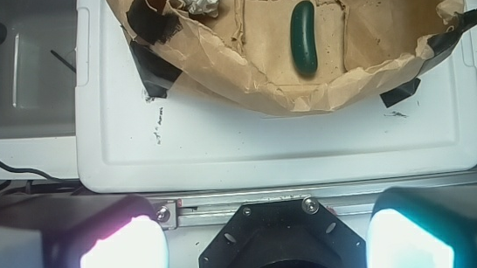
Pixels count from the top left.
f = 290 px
The overall length of the pickle works out to 72 millimeters.
The pickle is approximately 24 millimeters in width.
Measured from the camera, the pickle is 269 millimeters away.
